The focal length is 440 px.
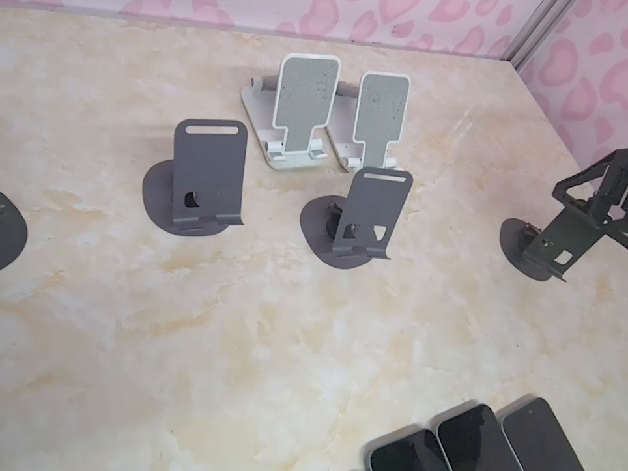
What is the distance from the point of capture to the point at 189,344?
0.344 m

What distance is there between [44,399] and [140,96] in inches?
11.45

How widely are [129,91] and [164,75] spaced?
0.046m

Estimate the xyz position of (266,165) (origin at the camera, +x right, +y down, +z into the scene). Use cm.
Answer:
(-5.1, -6.6, 47.3)

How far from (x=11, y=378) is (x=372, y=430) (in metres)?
0.270

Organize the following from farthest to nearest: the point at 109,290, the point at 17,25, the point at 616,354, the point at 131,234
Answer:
the point at 616,354
the point at 17,25
the point at 131,234
the point at 109,290

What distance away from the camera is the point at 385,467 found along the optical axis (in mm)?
337

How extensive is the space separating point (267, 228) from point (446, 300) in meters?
0.204

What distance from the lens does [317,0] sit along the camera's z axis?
0.625 meters

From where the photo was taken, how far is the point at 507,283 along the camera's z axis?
1.674 ft

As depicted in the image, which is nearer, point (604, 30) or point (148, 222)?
point (148, 222)

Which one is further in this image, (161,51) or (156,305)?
(161,51)

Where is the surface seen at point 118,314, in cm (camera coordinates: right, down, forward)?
(-15.1, 5.9, 33.8)

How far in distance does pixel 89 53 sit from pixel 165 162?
0.145m

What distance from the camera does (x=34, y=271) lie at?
1.096 ft

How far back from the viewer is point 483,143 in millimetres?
645

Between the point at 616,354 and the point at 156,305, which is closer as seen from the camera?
the point at 156,305

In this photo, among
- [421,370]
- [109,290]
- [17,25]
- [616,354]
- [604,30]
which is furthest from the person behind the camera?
[604,30]

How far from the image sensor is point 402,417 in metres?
0.374

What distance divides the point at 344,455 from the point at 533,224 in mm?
407

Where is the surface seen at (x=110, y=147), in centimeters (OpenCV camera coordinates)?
(-18.8, -7.4, 41.7)

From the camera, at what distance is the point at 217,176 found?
1.200 feet

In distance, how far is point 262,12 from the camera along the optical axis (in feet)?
1.997
